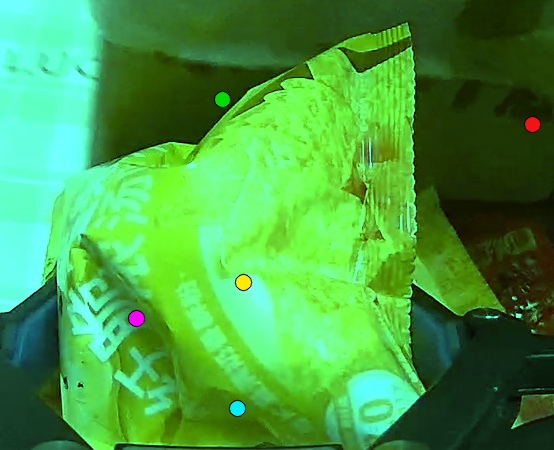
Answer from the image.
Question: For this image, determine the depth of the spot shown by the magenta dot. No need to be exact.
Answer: 11 centimeters.

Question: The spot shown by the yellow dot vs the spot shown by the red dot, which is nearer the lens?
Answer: The spot shown by the yellow dot.

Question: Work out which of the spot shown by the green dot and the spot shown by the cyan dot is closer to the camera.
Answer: The spot shown by the cyan dot.

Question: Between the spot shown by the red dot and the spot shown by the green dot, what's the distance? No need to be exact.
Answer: 13 centimeters.

